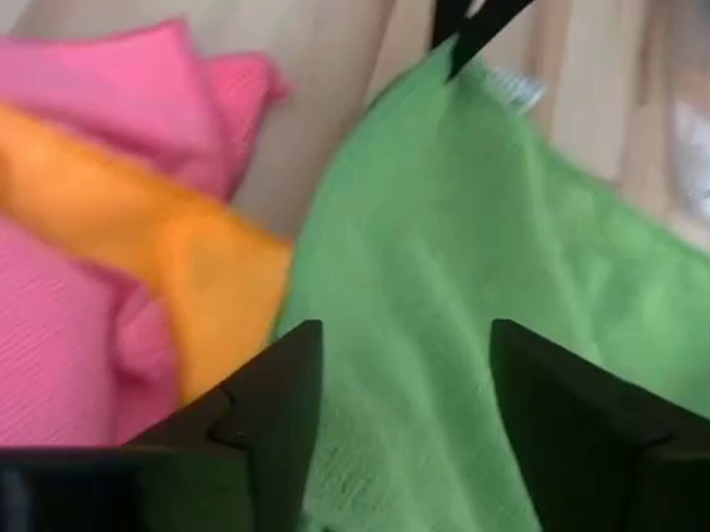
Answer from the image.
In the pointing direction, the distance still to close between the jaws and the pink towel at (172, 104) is 10.2 cm.
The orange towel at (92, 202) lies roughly 10.1 cm from the fingertips.
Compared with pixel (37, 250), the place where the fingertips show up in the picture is lower.
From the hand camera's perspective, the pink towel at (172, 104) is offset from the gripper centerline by 4.0 cm up.
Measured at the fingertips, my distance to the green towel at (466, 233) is 9.6 cm.
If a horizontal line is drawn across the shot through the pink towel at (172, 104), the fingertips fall below it.
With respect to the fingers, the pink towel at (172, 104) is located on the left.
